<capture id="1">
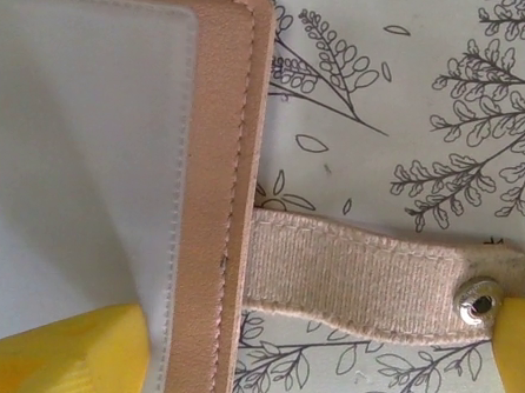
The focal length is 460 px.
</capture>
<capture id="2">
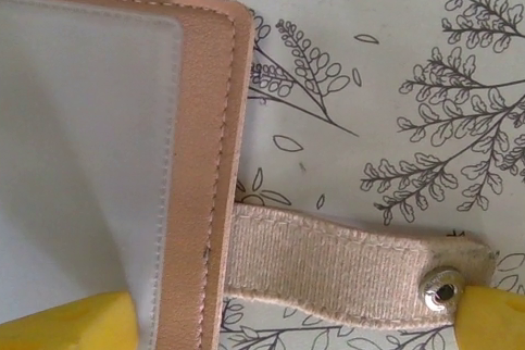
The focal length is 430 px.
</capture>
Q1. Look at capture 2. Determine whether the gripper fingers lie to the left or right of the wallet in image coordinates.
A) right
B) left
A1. A

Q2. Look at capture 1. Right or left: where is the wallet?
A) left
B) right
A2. A

